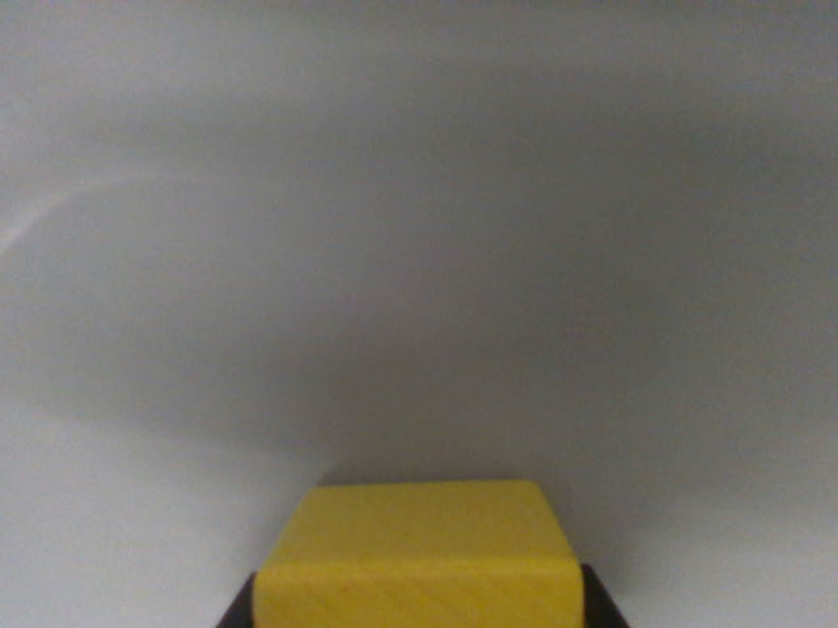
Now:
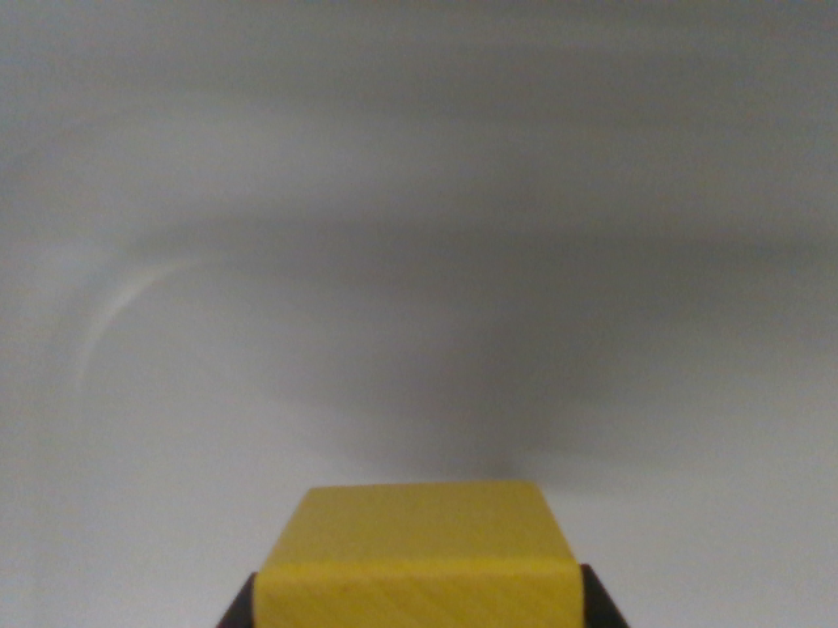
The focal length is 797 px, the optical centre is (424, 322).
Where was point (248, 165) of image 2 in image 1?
[181, 60]
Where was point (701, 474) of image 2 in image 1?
[781, 473]
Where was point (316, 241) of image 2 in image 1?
[273, 163]
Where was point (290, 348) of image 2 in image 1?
[238, 306]
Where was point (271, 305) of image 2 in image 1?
[214, 248]
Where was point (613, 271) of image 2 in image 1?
[667, 204]
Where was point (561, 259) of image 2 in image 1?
[598, 188]
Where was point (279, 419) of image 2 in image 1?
[225, 399]
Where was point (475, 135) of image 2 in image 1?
[485, 20]
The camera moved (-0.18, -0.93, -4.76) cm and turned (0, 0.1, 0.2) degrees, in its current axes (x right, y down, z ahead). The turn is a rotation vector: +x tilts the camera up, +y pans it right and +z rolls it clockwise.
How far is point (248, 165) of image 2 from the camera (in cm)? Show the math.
Match in image 1: (181, 60)
Lens distortion: small
Without the rotation = (181, 60) rotated by (0, -0.1, -0.2) degrees = (179, 61)
Parallax in y = 61 - 165 = -104 px
Pixels from centre = 61 - 322 = -261 px
Depth = (focal length · move down - pixels from centre · move ahead) / parallax = (797 · (-0.93) - (-261) · (-4.76)) / (-104) = (-741.21 - 1242.36) / (-104) = -1983.57 / (-104) = 19.1 cm
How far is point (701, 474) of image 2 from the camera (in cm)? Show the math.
Match in image 1: (781, 473)
Lens distortion: small
Without the rotation = (781, 473) rotated by (0, -0.1, -0.2) degrees = (780, 472)
Parallax in x = 780 - 701 = 79 px
Pixels from centre = 780 - 424 = 356 px
Depth = (focal length · move right - pixels from centre · move ahead) / parallax = (797 · (-0.18) - 356 · (-4.76)) / 79 = (-143.46 - (-1694.56)) / 79 = 1551.1 / 79 = 19.6 cm
